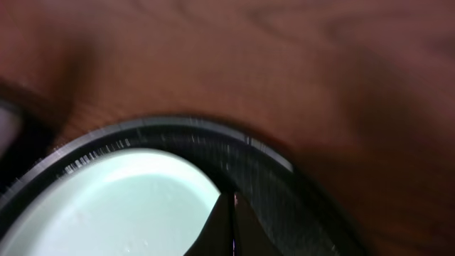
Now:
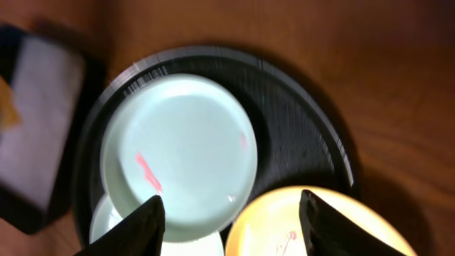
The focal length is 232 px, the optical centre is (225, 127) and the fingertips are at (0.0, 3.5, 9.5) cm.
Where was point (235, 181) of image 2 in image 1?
out of view
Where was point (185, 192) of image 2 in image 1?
out of view
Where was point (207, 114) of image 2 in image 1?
[168, 202]
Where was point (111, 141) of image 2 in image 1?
[17, 242]
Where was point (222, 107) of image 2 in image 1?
[190, 192]
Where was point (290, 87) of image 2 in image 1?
[286, 170]
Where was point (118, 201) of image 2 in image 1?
out of view
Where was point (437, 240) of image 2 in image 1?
out of view
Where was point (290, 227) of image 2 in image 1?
out of view
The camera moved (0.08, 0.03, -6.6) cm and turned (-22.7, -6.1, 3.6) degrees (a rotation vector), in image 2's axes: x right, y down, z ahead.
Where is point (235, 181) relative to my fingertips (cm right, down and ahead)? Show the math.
In image 1: out of view, so can't triangulate
Estimated depth ≈ 27.2 cm
Right of the camera = (x - centre x) · depth / focal length = (235 - 225) · 27.2 / 232 = 1.2 cm
Down from the camera = (y - centre y) · depth / focal length = (181 - 127) · 27.2 / 232 = 6.3 cm
Offset = (right, down, depth) - fingertips = (1.2, 6.3, 27.2) - (0.0, 3.5, 9.5) = (1.2, 2.8, 17.7) cm
Between the fingers? no
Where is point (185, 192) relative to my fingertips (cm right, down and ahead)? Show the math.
In image 1: out of view, so can't triangulate
Estimated depth ≈ 28.8 cm
Right of the camera = (x - centre x) · depth / focal length = (185 - 225) · 28.8 / 232 = -5.0 cm
Down from the camera = (y - centre y) · depth / focal length = (192 - 127) · 28.8 / 232 = 8.1 cm
Offset = (right, down, depth) - fingertips = (-5.0, 8.1, 28.8) - (0.0, 3.5, 9.5) = (-5.0, 4.6, 19.3) cm
Between the fingers? no
